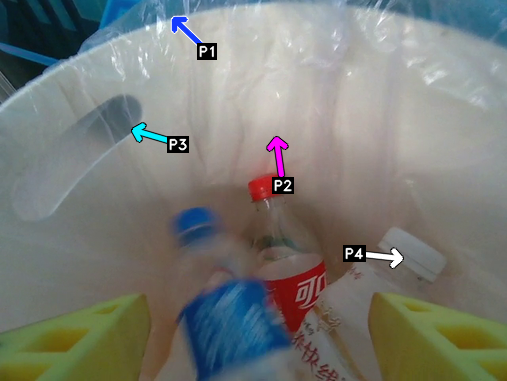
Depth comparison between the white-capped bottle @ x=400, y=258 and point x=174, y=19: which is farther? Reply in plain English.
The white-capped bottle @ x=400, y=258 is more distant.

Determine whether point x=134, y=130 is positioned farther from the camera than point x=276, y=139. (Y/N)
N

